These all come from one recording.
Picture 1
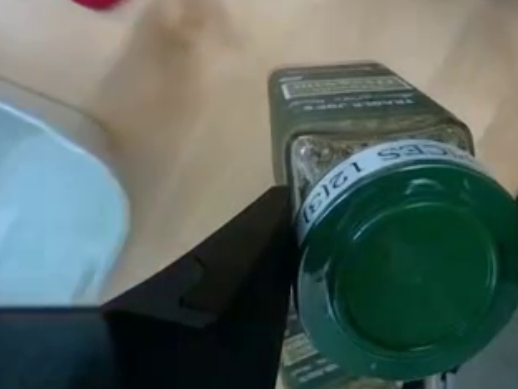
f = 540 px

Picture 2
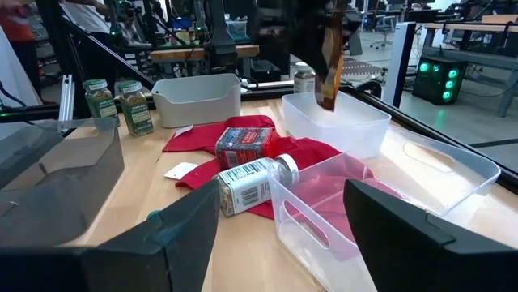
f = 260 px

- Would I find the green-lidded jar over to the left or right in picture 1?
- right
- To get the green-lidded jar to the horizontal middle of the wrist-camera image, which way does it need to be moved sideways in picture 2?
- right
